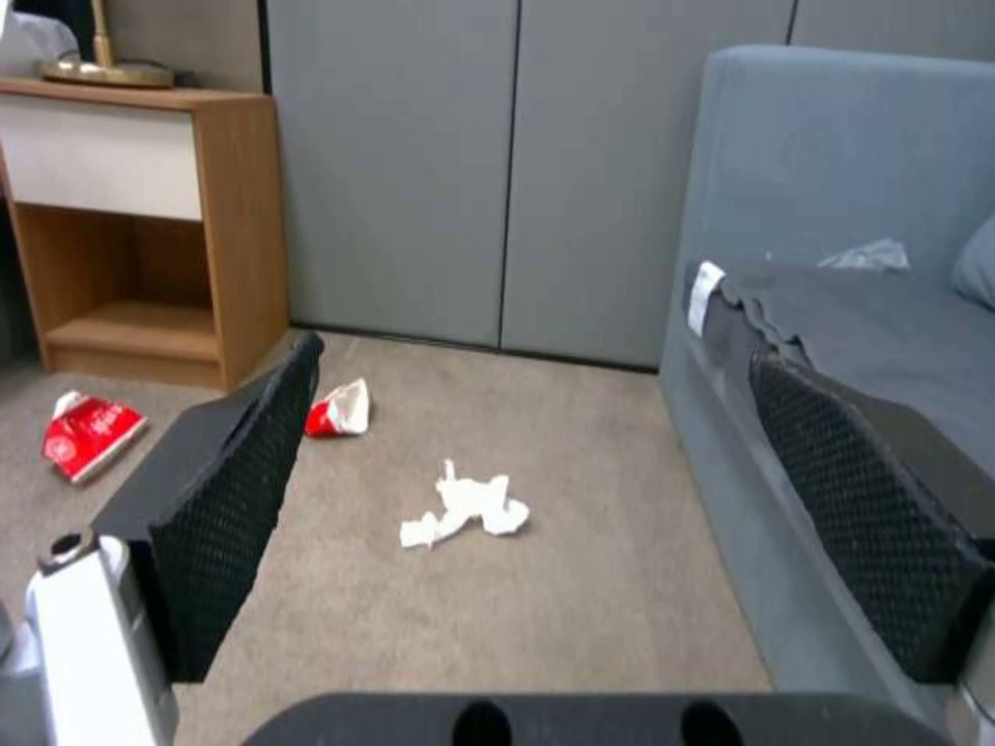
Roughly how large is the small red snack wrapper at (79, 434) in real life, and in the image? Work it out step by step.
Actual size: about 13.2 cm
Edges: (53, 461), (112, 402)
Apparent size = sqrt((112 - 53)^2 + (461 - 402)^2) = 83 px
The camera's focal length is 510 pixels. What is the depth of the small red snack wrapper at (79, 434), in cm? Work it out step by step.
Depth = focal length * actual size / apparent size = 510 * 13.2 / 83 = 81.1 cm
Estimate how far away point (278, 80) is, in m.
1.175
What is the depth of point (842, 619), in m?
0.475
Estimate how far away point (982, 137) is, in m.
0.896
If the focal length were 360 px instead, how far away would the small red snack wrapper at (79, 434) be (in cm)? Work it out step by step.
Depth = focal length * actual size / apparent size = 360 * 13.2 / 83 = 57.3 cm
